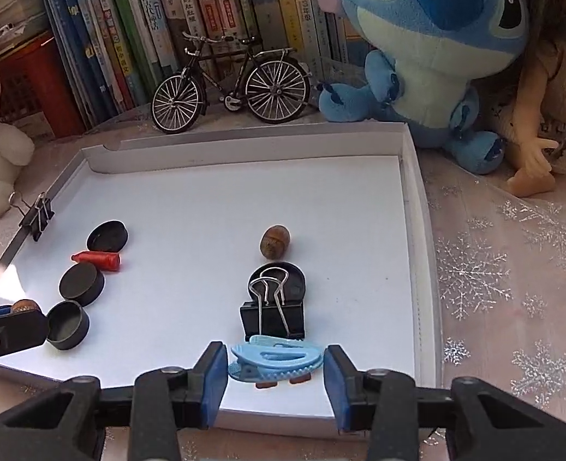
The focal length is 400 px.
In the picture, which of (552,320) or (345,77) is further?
(345,77)

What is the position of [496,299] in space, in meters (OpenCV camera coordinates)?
(0.127, 0.039, 0.216)

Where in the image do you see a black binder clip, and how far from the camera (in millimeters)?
[273, 316], 213 millimeters

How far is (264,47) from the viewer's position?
421 millimetres

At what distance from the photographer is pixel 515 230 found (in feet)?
0.81

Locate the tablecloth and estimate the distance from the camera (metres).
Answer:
(553, 262), 0.224 metres

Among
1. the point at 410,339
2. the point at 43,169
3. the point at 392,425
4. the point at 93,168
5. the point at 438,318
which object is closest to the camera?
the point at 392,425

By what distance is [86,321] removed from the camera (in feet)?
0.79

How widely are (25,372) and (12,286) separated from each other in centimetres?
11.1

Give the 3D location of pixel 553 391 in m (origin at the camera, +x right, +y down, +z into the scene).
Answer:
(0.146, 0.083, 0.170)

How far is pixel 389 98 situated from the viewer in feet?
0.94

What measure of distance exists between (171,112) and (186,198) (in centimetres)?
14.6

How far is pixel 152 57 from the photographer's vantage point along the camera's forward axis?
41.8cm

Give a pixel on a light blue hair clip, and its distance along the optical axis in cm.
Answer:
(277,357), 14.3 cm

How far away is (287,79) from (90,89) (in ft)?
0.78

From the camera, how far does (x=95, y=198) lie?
34.5 cm

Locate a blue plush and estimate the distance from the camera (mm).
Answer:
(427, 32), 243 mm

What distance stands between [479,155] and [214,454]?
10.76 inches

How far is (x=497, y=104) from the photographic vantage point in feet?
0.97

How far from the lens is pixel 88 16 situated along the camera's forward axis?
0.36m

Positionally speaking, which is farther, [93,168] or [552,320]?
[93,168]

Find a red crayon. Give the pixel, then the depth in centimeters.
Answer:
(98, 259), 27.3 centimeters
